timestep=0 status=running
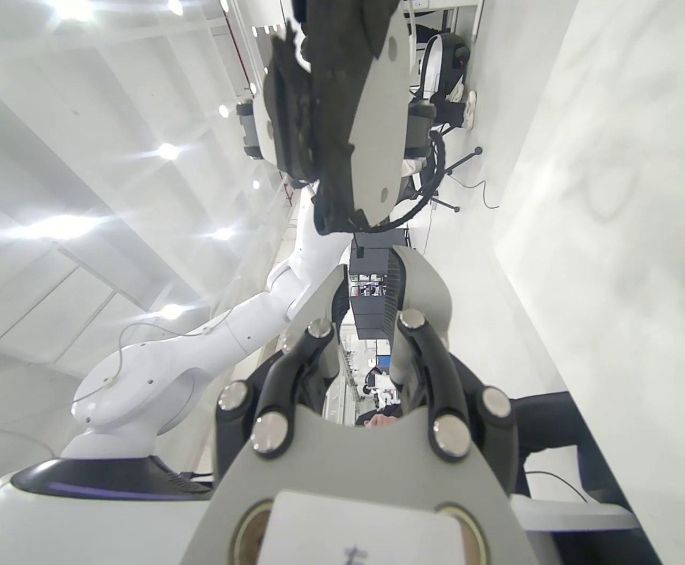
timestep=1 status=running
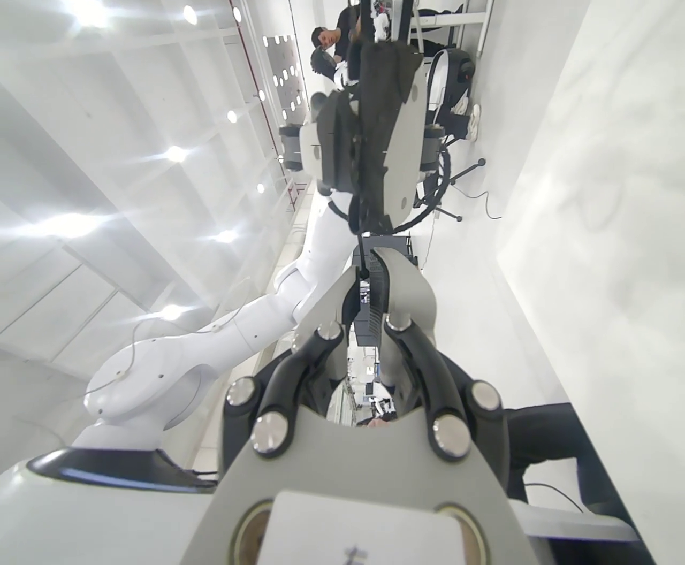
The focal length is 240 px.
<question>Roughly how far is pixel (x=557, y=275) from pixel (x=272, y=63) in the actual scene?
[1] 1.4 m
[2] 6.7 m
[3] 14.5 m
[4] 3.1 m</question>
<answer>2</answer>
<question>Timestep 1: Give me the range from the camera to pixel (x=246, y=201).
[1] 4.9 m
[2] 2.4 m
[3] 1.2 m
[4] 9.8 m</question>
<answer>1</answer>
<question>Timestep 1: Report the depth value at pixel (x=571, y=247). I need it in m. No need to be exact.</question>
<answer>0.2 m</answer>
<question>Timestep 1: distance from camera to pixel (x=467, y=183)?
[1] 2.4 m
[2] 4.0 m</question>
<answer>1</answer>
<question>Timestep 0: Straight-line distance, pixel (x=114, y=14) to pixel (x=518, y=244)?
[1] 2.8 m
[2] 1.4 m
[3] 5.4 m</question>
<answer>3</answer>
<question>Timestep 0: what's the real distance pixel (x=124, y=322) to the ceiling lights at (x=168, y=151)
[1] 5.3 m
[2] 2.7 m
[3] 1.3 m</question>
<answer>2</answer>
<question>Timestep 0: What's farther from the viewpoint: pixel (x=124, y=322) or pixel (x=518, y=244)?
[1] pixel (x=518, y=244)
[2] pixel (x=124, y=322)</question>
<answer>2</answer>
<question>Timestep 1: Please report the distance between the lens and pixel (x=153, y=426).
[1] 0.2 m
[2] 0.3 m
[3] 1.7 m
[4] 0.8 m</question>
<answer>2</answer>
